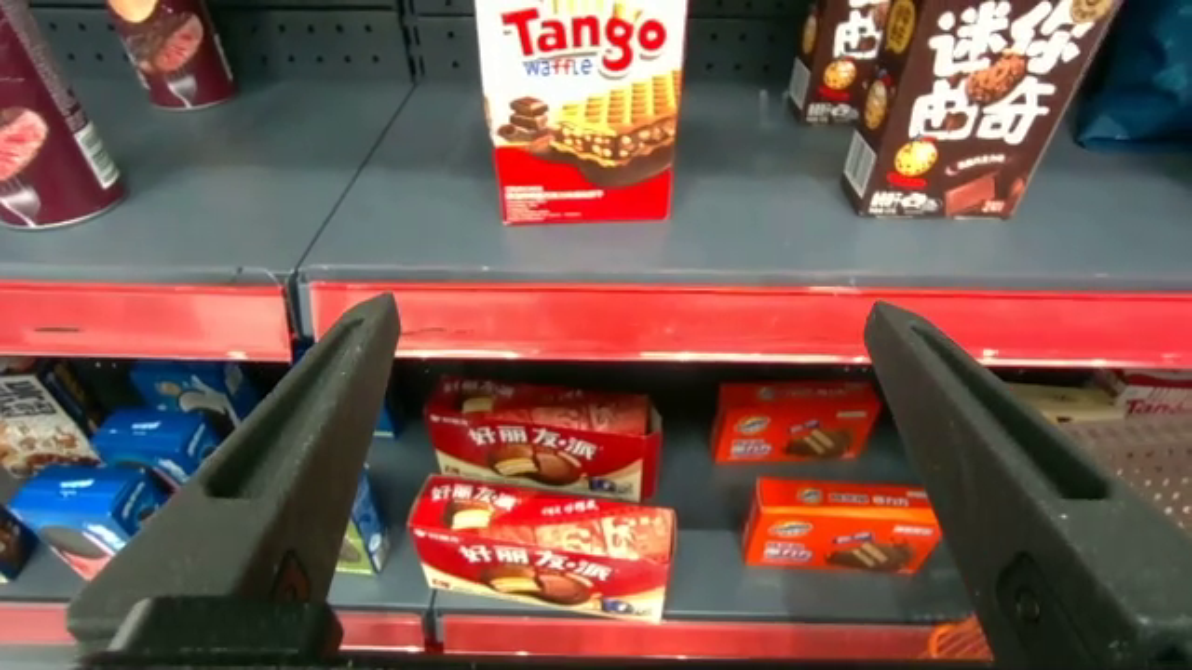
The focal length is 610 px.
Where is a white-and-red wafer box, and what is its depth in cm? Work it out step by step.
Pixel: (580, 108)
Edge pixels: (487, 112), (678, 112)
Size in pixels = 678 - 487 = 191 px
Physical size ~ 9.5 cm
Distance from the camera = focal length * physical size / size in pixels = 610 * 9.5 / 191 = 30.3 cm
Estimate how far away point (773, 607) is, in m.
0.563
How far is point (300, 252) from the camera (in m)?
0.316
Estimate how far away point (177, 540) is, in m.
0.068
